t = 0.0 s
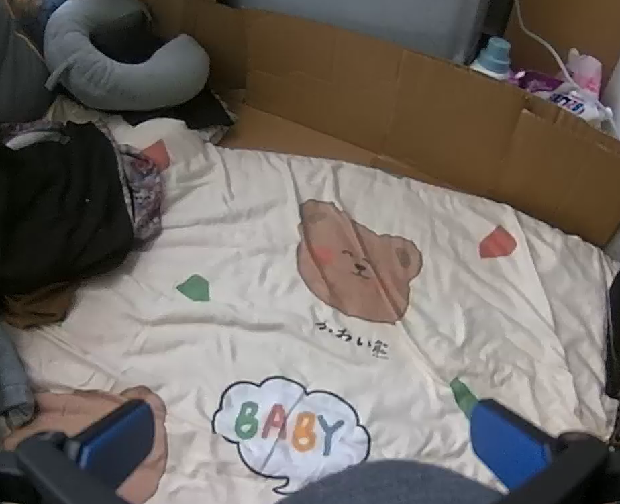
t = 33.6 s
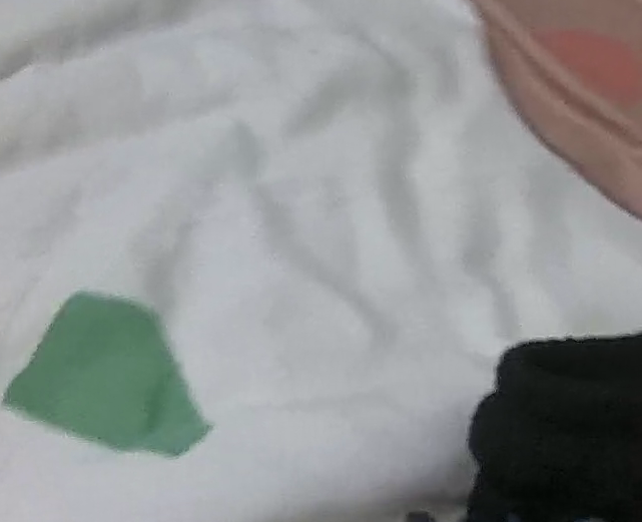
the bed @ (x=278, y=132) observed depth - 0.222m
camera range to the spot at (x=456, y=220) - 0.207m
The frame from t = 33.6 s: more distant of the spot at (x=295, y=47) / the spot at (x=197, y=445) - the spot at (x=295, y=47)
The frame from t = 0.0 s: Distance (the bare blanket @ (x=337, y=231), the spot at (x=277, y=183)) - 0.131m
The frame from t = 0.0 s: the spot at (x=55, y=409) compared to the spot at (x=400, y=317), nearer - the spot at (x=55, y=409)
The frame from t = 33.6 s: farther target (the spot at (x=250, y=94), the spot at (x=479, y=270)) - the spot at (x=250, y=94)
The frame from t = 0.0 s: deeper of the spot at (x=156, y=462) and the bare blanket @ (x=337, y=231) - the bare blanket @ (x=337, y=231)
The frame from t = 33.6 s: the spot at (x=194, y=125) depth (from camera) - 0.223m
